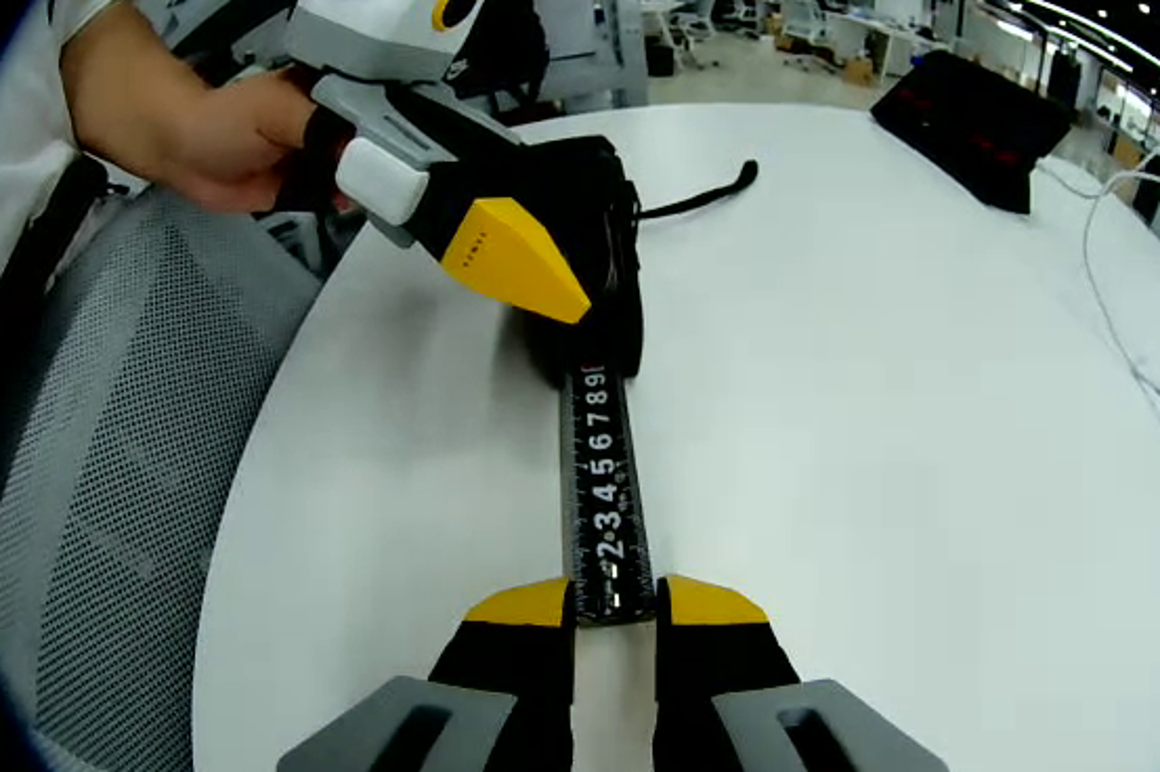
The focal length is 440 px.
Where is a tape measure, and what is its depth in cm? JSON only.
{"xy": [609, 573], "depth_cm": 11.1}
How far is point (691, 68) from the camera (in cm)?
329.5
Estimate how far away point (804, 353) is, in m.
0.19
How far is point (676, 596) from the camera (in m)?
0.09
